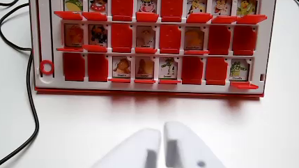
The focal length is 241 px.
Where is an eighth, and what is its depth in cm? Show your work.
Pixel: (240, 70)
Opposite edges: (239, 59), (239, 81)
Apparent size = 81 − 59 = 22 px
Physical size ≈ 2.9 cm
Distance from the camera = focal length × physical size / apparent size = 241 × 2.9 / 22 = 31.8 cm
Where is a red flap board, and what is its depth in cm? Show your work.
Pixel: (149, 90)
Opposite edges: (31, 22), (273, 22)
Apparent size = 273 − 31 = 242 px
Physical size ≈ 30.8 cm
Distance from the camera = focal length × physical size / apparent size = 241 × 30.8 / 242 = 30.7 cm
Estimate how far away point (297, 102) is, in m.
0.328
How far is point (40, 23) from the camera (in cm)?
31.5
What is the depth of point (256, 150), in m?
0.285
